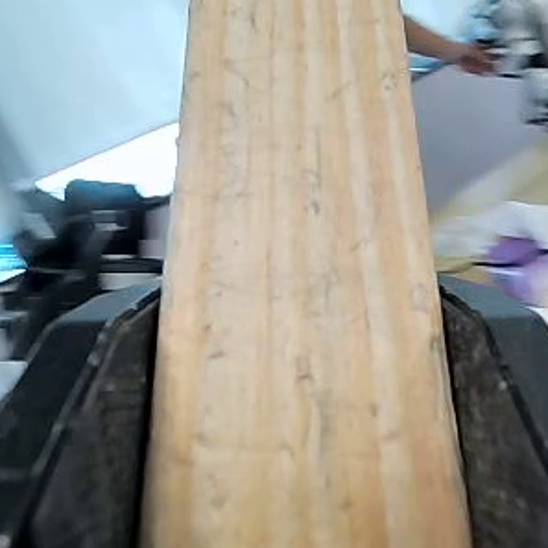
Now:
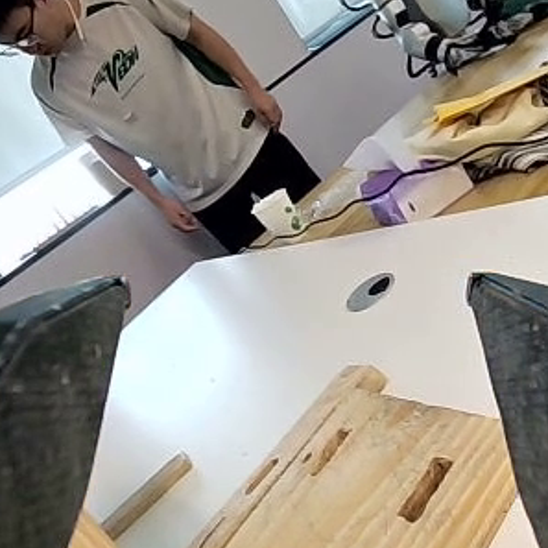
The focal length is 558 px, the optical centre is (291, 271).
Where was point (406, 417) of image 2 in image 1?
out of view
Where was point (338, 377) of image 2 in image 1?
hidden
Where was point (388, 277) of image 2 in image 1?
hidden
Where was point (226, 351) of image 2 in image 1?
hidden
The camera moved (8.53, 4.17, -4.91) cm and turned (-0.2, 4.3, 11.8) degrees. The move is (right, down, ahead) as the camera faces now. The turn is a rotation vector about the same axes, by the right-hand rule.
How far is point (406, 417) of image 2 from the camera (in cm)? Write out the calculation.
In image 1: out of view, so can't triangulate
Depth ≈ 35.5 cm
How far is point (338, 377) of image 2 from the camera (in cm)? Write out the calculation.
In image 1: hidden, so can't triangulate
Depth ≈ 45.6 cm
